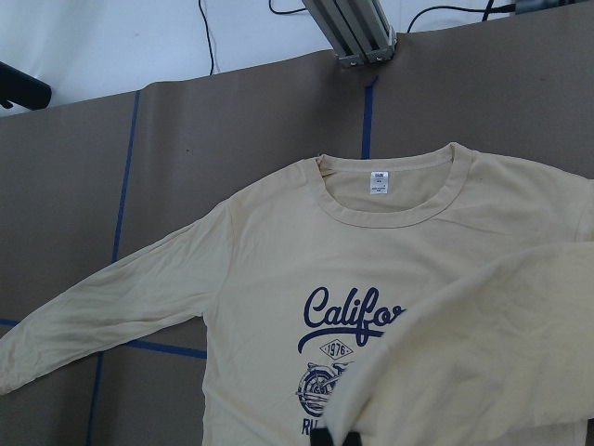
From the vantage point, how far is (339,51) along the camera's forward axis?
0.514m

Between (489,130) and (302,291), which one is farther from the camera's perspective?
(302,291)

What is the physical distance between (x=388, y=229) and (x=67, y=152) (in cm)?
59.4

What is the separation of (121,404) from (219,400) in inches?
6.77

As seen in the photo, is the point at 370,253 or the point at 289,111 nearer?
the point at 370,253

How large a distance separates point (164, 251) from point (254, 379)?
0.744 feet

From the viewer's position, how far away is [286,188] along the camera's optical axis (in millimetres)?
550

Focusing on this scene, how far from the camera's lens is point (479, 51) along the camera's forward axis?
0.474 metres

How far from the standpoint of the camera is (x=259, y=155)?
0.578 metres

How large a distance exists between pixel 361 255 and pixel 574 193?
0.216 meters

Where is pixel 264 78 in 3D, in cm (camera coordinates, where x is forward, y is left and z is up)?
(59.7, 4.8, 19.9)

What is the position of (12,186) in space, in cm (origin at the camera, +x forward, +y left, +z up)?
(81.4, 54.3, 6.7)

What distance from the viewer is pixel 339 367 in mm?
471

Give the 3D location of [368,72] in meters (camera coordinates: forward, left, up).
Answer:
(0.528, -0.087, 0.183)

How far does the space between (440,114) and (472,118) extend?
0.114 ft

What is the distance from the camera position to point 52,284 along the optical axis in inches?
28.02

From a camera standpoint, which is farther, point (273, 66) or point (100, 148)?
point (100, 148)

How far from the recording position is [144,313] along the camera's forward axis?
61.1 centimetres

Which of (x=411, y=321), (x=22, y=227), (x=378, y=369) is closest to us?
(x=378, y=369)

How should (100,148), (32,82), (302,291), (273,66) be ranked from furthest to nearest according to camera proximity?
(32,82) > (100,148) > (273,66) > (302,291)

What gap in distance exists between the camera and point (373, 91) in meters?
0.521

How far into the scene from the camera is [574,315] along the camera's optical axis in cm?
28.1

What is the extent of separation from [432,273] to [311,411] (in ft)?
0.666
